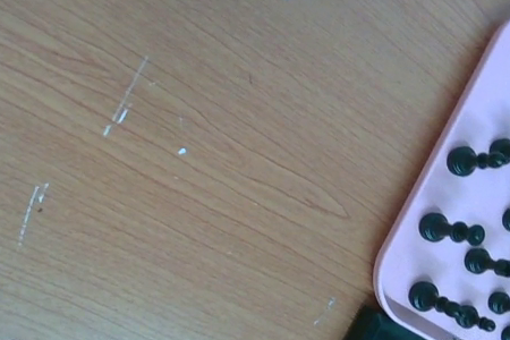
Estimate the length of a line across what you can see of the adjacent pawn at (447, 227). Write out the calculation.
True span ≈ 3.8 cm
Opposite edges: (420, 225), (484, 232)
Span in pixels = √((484 − 420)² + (232 − 225)²) = 64 px
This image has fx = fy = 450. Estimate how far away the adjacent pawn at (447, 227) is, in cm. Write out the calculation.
Depth = focal length × true span / span in pixels = 450 × 3.8 / 64 = 26.7 cm
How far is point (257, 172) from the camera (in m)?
0.249
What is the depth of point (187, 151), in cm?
23.7
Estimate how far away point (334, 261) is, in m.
0.267
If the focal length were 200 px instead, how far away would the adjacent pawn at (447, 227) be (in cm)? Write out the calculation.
Depth = focal length × true span / span in pixels = 200 × 3.8 / 64 = 11.9 cm
